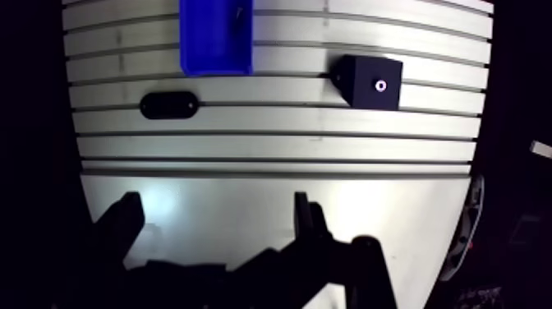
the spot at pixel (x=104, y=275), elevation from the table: 44.1 cm.
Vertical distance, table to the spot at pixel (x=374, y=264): 42.8 cm.
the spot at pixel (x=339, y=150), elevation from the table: 0.0 cm.
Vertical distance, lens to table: 51.1 cm.
